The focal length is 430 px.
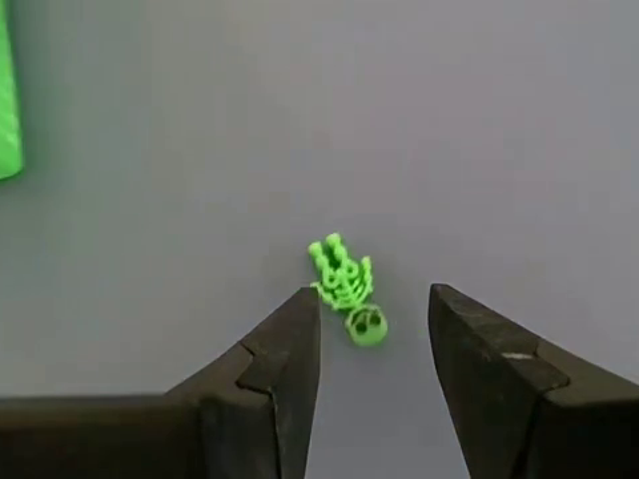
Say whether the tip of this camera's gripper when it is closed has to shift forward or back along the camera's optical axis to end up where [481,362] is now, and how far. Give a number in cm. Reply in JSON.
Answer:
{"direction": "back", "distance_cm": 3.5}

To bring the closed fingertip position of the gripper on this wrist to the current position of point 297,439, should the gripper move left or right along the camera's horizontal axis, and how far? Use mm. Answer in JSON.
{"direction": "left", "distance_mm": 17}

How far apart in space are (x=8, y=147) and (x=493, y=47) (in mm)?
164

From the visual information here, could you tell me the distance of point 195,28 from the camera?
0.156 metres

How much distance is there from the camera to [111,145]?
147mm

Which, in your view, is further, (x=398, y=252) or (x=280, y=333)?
(x=398, y=252)

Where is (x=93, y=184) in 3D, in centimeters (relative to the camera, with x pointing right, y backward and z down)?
(-7.5, -14.4, -1.8)

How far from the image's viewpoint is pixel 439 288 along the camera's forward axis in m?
0.101

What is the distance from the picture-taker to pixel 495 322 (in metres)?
0.081

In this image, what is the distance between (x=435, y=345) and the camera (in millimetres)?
97

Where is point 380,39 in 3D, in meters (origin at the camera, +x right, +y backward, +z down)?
(0.022, -0.156, -0.073)

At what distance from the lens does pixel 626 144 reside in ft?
0.488

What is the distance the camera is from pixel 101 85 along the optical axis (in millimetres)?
151

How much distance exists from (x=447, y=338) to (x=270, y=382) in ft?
0.144

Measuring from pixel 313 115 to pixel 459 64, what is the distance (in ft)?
0.185

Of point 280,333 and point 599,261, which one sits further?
point 599,261

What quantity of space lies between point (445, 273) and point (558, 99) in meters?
0.077

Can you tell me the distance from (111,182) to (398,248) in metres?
0.097

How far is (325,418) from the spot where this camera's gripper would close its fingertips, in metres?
0.044

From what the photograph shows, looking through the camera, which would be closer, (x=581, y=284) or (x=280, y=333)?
(x=280, y=333)

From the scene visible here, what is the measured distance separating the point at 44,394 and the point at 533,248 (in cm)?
16.0

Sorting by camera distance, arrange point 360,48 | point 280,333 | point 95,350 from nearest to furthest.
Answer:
point 280,333 < point 95,350 < point 360,48

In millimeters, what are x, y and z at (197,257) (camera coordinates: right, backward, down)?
(-39, -140, 6)

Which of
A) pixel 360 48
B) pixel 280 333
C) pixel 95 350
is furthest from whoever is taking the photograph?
pixel 360 48

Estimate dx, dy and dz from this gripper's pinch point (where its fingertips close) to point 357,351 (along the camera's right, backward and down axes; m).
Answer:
(-0.001, -0.026, 0.017)

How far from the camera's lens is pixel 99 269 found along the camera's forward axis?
13.9 centimetres

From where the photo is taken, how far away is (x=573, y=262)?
141 mm
